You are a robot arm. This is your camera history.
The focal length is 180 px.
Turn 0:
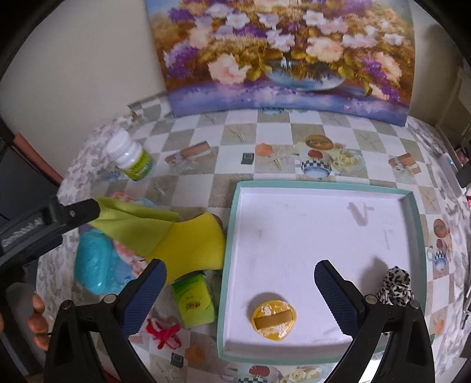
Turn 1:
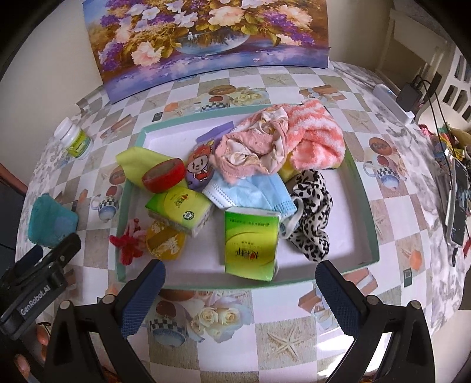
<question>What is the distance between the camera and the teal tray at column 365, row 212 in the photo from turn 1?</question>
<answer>Looks like 17.2 cm.</answer>
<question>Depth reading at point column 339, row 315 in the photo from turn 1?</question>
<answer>Depth: 7.0 cm.</answer>
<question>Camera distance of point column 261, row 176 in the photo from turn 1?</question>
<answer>Maybe 17.0 cm.</answer>
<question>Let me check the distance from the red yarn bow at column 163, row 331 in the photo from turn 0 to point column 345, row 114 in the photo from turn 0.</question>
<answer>I get 52.3 cm.</answer>
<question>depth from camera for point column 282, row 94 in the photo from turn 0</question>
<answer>Looks like 31.9 cm.</answer>
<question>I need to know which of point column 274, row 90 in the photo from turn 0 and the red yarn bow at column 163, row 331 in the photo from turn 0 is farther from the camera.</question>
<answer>Point column 274, row 90 in the photo from turn 0, by depth.</answer>
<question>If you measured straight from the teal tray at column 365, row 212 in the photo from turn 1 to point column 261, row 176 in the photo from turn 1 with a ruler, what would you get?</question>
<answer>Roughly 12.9 cm in a straight line.</answer>
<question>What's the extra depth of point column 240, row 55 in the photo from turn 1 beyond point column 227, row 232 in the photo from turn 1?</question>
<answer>Estimated 15.3 cm.</answer>
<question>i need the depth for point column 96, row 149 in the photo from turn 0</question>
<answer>The depth is 43.8 cm.</answer>
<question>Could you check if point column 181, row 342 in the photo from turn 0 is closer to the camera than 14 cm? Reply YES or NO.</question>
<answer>NO</answer>
